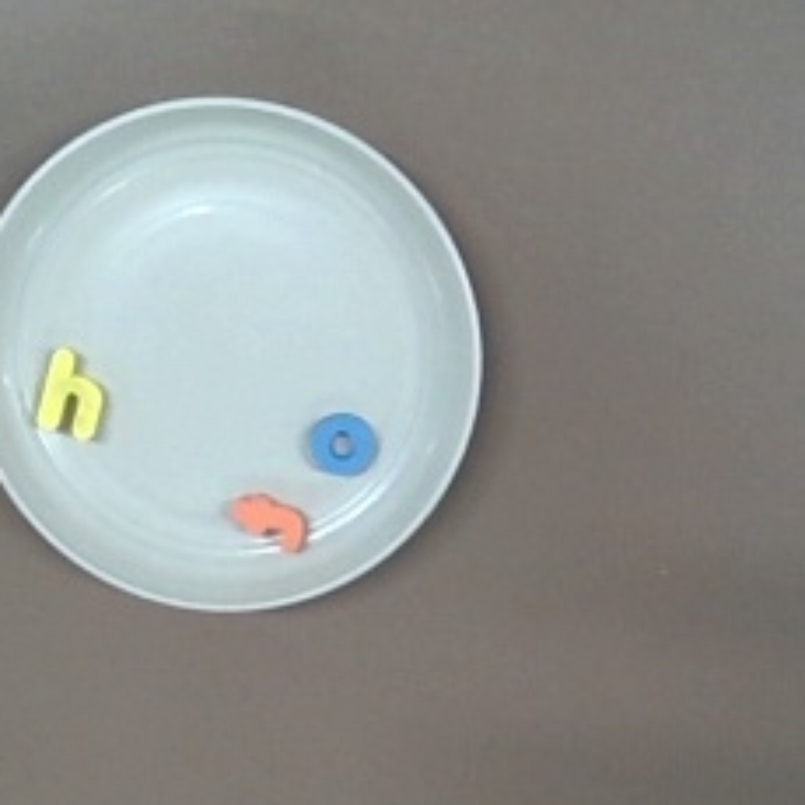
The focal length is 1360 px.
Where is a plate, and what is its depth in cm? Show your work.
Position in the image: (222, 344)
Endpoints: (224, 99), (224, 610)
Span in the image = 610 - 99 = 511 px
Physical span ≈ 19.9 cm
Distance from the camera = focal length · physical span / span in the image = 1360 · 19.9 / 511 = 53.0 cm
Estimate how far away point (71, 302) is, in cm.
53.3
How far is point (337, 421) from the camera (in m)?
0.543
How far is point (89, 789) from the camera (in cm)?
58.8
